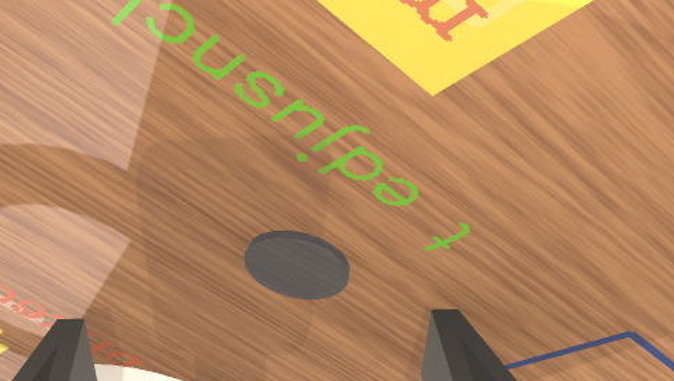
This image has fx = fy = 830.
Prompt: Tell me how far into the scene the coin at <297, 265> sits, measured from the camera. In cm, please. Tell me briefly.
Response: About 14.7 cm from the camera.

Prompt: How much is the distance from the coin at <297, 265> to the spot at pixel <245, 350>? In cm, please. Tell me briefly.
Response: Looks like 4.2 cm.

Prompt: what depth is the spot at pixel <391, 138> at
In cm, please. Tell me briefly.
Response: I'd estimate 12.1 cm.

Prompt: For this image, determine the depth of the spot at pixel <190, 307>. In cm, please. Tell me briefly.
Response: Approximately 17.0 cm.

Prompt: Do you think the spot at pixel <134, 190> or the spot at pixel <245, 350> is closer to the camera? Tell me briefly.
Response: The spot at pixel <134, 190>, by the look of it.

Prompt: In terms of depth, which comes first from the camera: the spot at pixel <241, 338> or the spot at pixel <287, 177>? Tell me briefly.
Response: The spot at pixel <287, 177> is nearer the lens.

